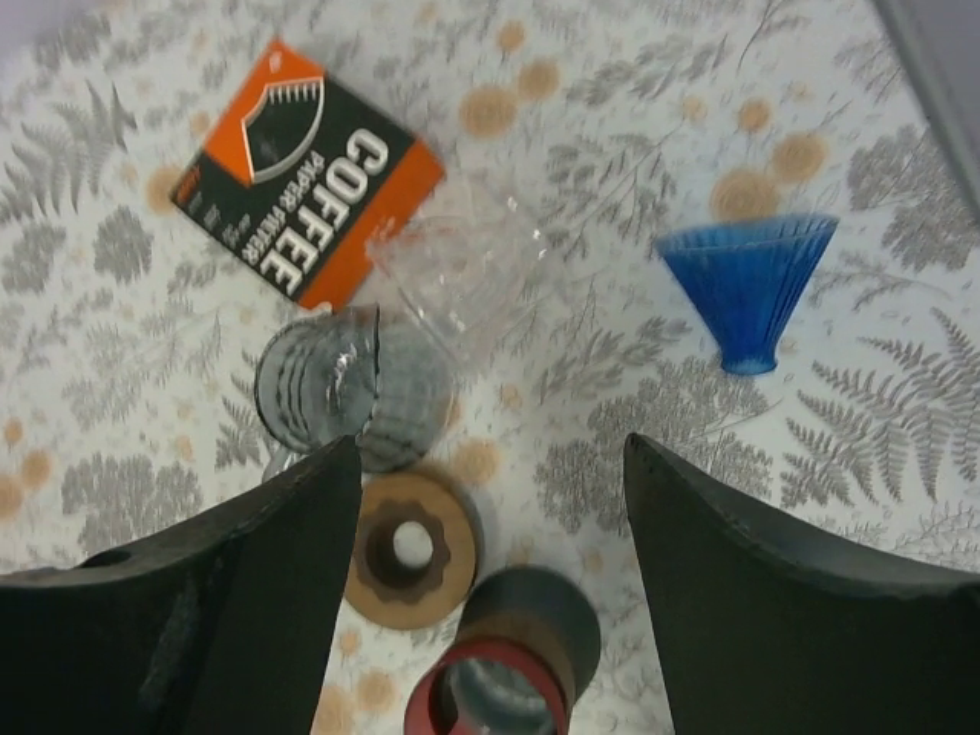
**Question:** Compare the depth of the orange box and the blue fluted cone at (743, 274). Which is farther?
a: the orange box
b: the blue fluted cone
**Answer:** a

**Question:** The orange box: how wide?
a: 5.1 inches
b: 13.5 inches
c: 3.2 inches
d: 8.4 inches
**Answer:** a

